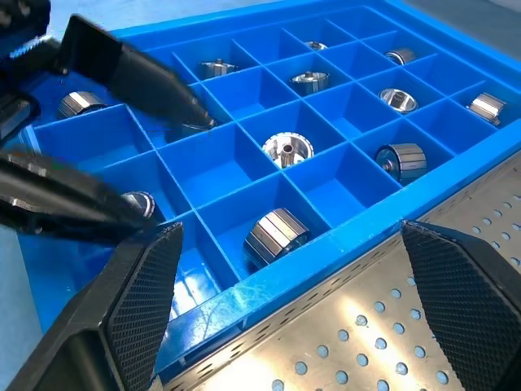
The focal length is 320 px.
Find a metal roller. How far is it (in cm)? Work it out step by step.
Position in the image: (278, 234)
Edges: (245, 252), (299, 221)
Apparent size = √((299 − 245)² + (252 − 221)²) = 62 px
Real size ≈ 3.4 cm
Distance = focal length × real size ÷ apparent size = 320 × 3.4 ÷ 62 = 17.5 cm
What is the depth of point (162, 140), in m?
0.25
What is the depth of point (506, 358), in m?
0.06
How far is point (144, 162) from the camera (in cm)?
19.2
